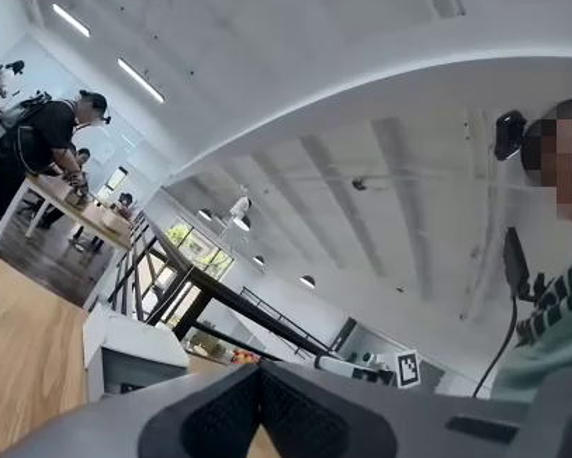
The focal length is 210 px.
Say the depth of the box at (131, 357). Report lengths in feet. 1.1 feet
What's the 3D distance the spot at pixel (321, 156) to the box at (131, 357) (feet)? 13.1 feet
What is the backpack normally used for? It is used for carrying belongings on a person's back.
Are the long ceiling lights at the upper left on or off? They are on.
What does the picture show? A tilted view over a gripper's dark jaws shows a bright room with a white beamed ceiling, black railings, and people around wooden tables.
